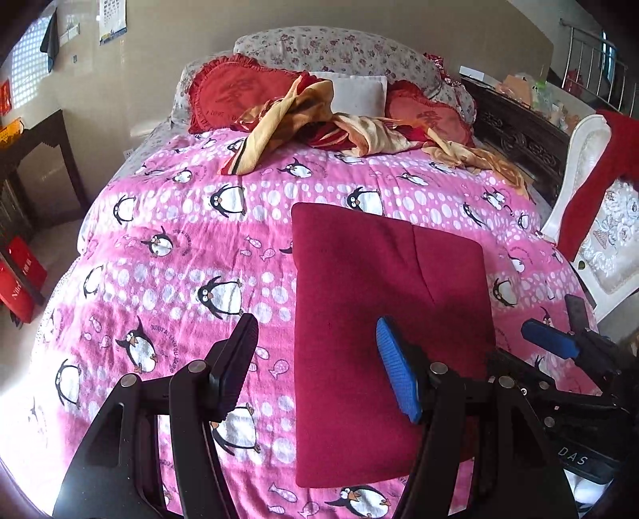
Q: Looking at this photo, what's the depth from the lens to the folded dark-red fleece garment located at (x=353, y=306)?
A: The camera is 19.3 cm from the folded dark-red fleece garment located at (x=353, y=306).
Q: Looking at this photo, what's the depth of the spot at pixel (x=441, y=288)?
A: The camera is 21.0 cm from the spot at pixel (x=441, y=288).
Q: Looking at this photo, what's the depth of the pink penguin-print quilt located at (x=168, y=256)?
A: The camera is 26.2 cm from the pink penguin-print quilt located at (x=168, y=256).
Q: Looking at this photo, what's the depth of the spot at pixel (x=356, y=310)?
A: The camera is 19.1 cm from the spot at pixel (x=356, y=310).
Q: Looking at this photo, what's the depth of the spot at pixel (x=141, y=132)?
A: The camera is 97.8 cm from the spot at pixel (x=141, y=132).
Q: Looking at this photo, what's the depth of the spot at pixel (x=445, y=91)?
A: The camera is 82.4 cm from the spot at pixel (x=445, y=91).
